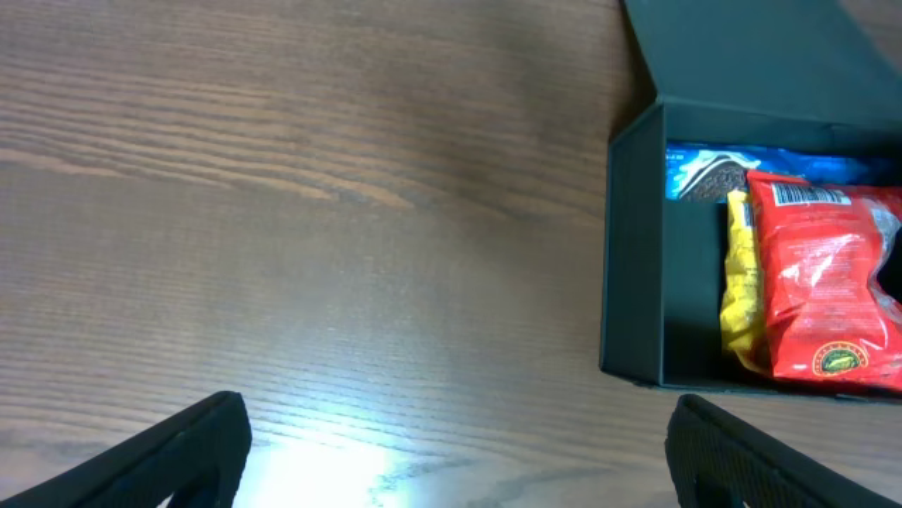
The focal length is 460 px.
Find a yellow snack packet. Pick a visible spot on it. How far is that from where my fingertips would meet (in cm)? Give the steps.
Where the fingertips would meet: at (449, 417), depth ≈ 9.5 cm
Yellow snack packet: at (740, 309), depth ≈ 32.6 cm
Ahead = object depth - fingertip depth = 32.6 - 9.5 = 23.1 cm
Right of the fingertips ≈ 20.7 cm
Down from the fingertips ≈ 0.5 cm
Total distance = √(ahead² + right² + down²) = √(23.1² + 20.7² + 0.5²) = 31.0 cm
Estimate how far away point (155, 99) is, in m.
0.349
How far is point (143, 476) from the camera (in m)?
0.065
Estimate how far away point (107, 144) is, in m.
0.342
